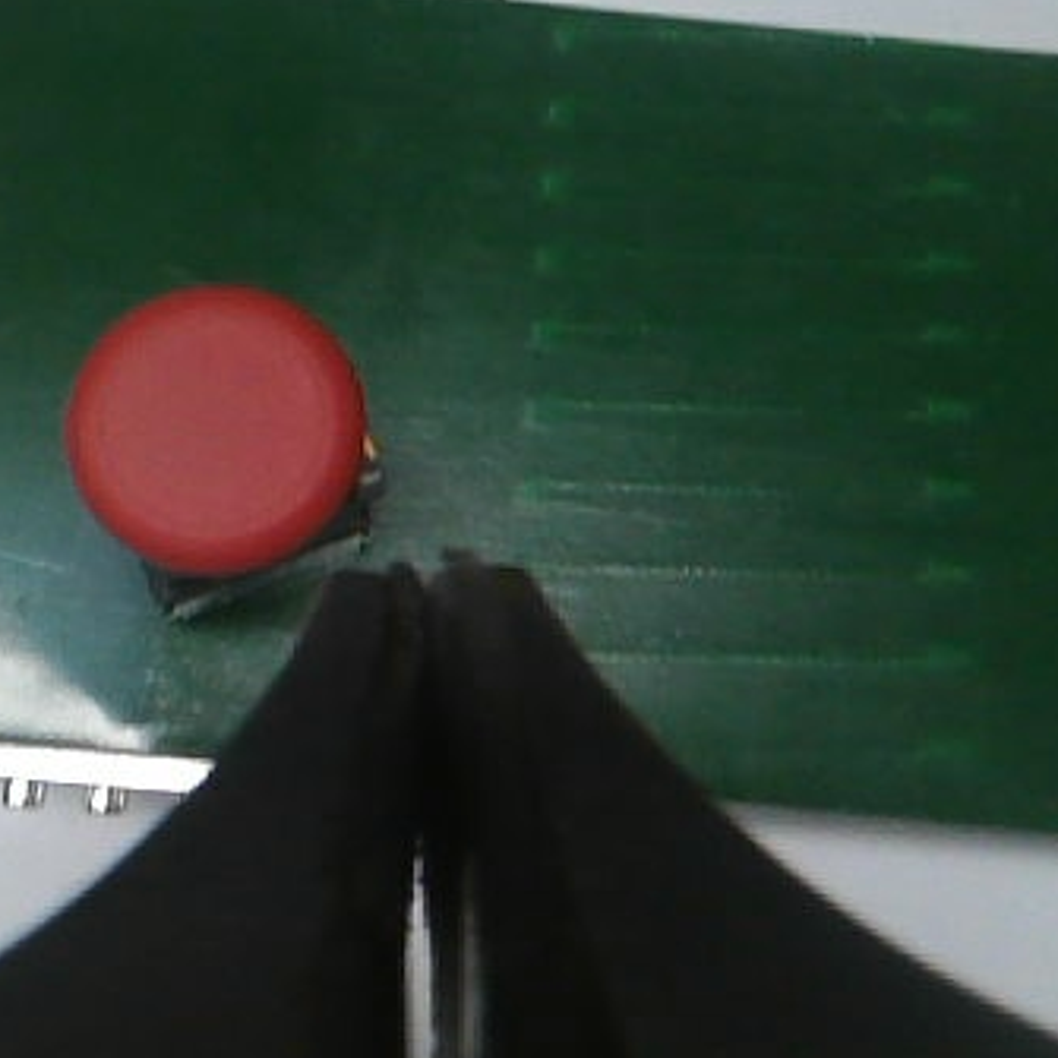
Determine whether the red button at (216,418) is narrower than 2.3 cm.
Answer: no
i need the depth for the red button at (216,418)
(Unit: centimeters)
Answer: 21.8 cm
